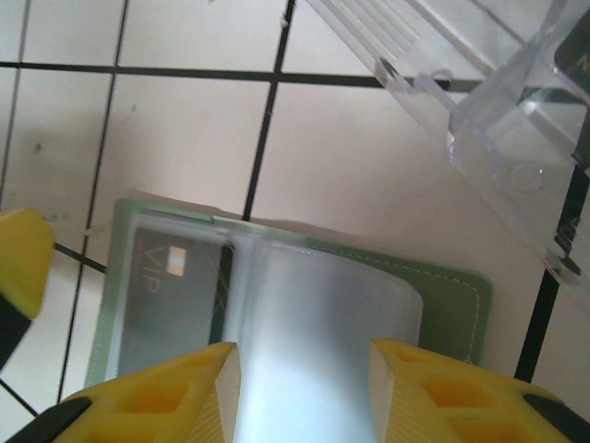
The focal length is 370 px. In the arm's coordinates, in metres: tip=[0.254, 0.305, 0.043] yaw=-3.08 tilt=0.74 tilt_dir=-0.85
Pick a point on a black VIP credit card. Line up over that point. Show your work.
Black VIP credit card: pixel (179, 274)
Where the gripper would land: (348, 336)
Gap right in the image ~ -0.076 m
Gap up in the image ~ 0.020 m
Image right, in the arm's axes = (cos(yaw), sin(yaw)) = (cos(-3.08), sin(-3.08)) = (-0.998, -0.062)
Image up, in the arm's axes = (-sin(yaw), cos(yaw)) = (0.062, -0.998)
Move = gap right * image right + gap up * image up = -0.076 * (-0.998, -0.062) + 0.020 * (0.062, -0.998) = (0.077, -0.015) m
New position = tip + move = (0.254, 0.305) + (0.077, -0.015) = (0.331, 0.290) m
Distance to move = sqrt(0.077**2 + (-0.015)**2) = 0.078 m
Already lined up (within 0.02 m)? 0.078 >= 0.02, so no
